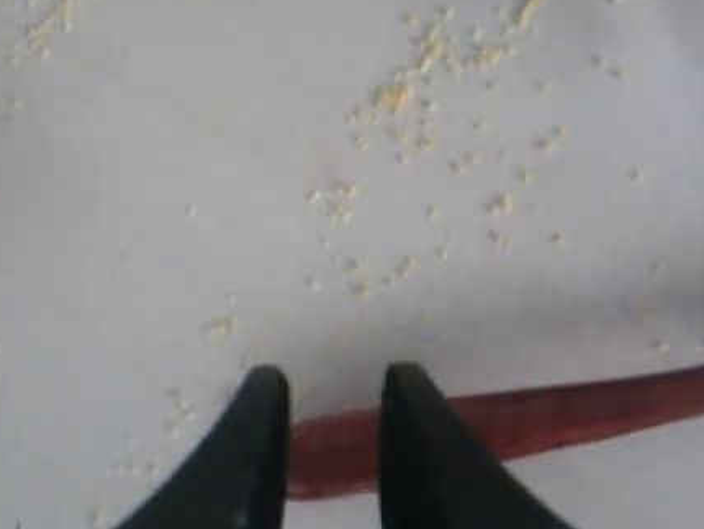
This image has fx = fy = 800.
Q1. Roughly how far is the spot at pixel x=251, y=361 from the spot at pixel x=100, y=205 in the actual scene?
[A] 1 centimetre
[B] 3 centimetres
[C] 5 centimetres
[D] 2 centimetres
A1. C

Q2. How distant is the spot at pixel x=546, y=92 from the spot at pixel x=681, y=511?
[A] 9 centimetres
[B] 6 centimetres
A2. A

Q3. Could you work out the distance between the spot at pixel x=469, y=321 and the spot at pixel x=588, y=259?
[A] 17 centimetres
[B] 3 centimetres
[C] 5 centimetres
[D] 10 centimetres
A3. B

